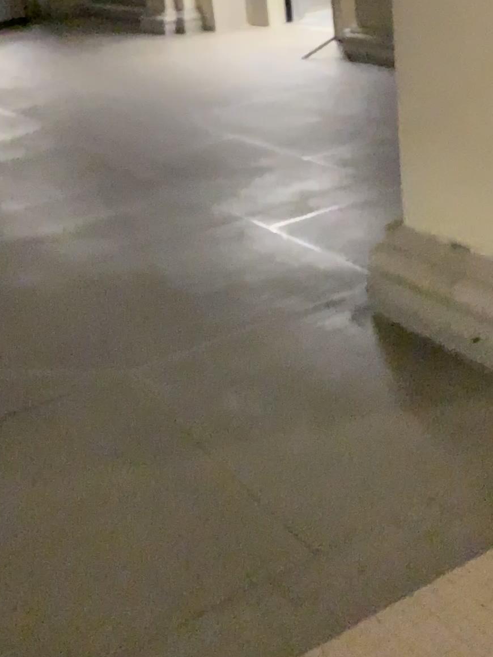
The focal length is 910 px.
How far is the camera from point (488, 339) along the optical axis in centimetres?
252

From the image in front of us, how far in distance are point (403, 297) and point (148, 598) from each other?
4.24ft

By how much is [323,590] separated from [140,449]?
73 centimetres

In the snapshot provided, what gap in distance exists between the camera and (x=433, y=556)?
1.89 metres

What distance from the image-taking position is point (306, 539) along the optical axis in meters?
2.01

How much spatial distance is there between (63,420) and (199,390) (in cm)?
39

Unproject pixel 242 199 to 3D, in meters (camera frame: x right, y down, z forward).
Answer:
(-0.02, -0.60, 4.22)

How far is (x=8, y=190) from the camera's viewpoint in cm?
480

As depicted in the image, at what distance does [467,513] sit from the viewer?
2.01m

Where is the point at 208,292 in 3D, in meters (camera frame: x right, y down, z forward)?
(-0.14, -0.13, 3.29)

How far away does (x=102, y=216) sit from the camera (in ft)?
13.9

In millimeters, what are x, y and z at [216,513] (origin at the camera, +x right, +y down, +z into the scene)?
(-68, 424, 2131)

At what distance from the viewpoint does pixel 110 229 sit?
406 cm

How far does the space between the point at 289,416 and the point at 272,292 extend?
2.72ft

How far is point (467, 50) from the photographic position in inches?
92.6

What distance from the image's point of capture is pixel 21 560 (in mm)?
2059
